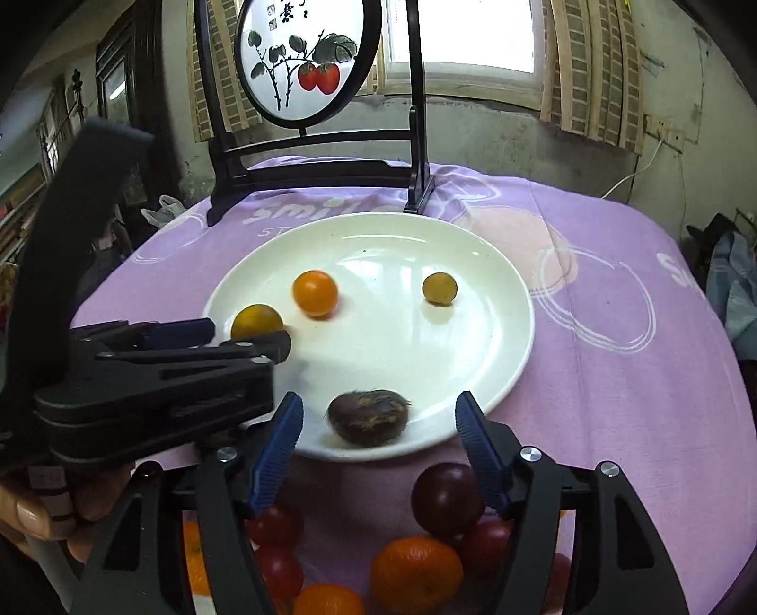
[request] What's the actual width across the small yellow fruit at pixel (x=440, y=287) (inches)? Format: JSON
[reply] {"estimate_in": 1.1}
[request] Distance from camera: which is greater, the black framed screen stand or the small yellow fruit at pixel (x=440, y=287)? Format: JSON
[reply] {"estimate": "black framed screen stand"}
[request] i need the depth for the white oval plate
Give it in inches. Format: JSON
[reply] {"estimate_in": 8.5}
